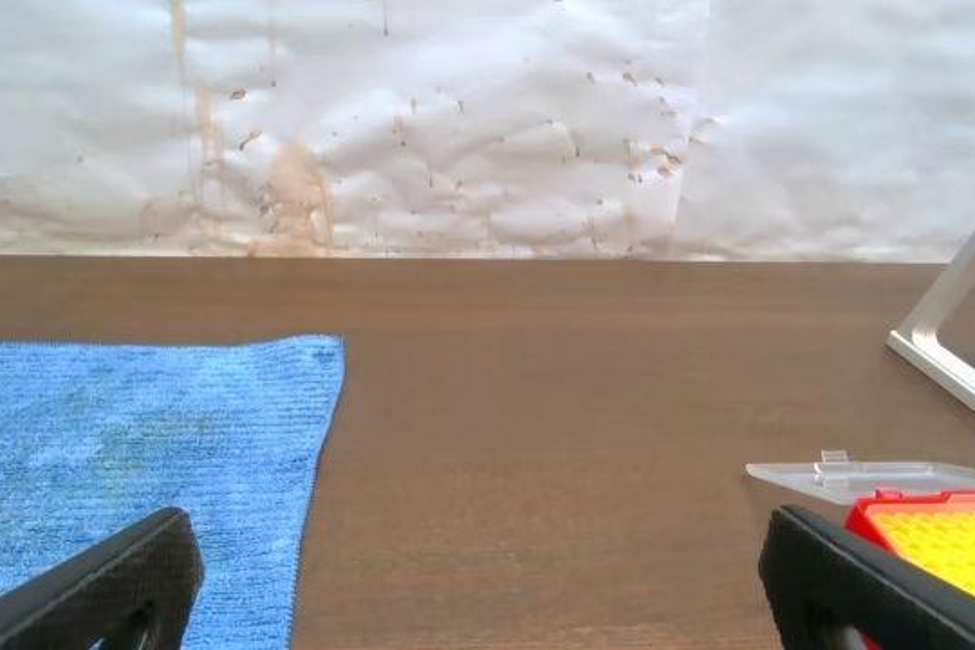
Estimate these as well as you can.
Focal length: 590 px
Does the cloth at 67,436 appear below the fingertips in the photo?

no

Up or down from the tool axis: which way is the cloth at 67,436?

down

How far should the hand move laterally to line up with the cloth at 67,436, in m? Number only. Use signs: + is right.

-0.258

